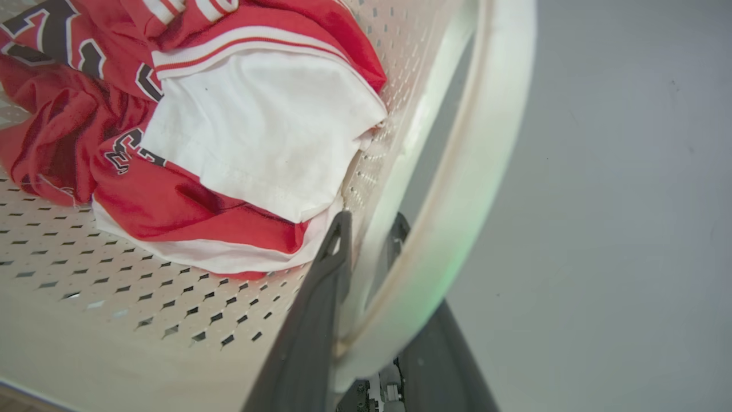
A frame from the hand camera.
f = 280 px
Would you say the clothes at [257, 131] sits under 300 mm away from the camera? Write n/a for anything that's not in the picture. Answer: Yes.
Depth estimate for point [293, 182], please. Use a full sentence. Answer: From the viewpoint of this photo, point [293, 182] is 198 mm away.
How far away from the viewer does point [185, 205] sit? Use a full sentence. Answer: The photo places point [185, 205] at a depth of 196 mm.
